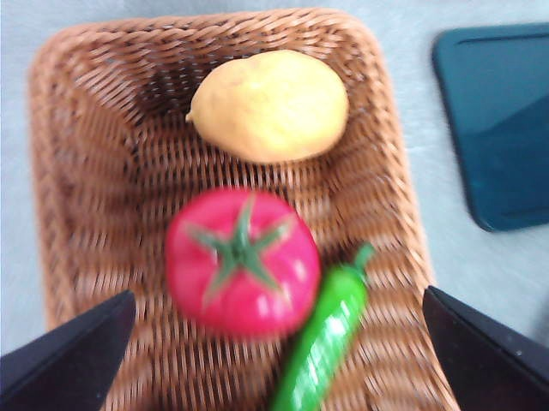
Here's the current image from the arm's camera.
Query: distance from fingertips to the orange-yellow fruit seen at [270, 104]? Tell me briefly.
Result: Roughly 4.8 in.
Query: Is the gripper to the left of the green chili pepper seen at [326, 338] in the image? Yes or no?
Result: Yes.
Query: wrist cam says up or down from the tool axis for the green chili pepper seen at [326, 338]? Tell me briefly.
Result: The gripper should go down.
Query: Tell me the along-axis distance from the gripper's tips to the green chili pepper seen at [326, 338]. Tell me briefly.
Result: Around 3.1 in to go.
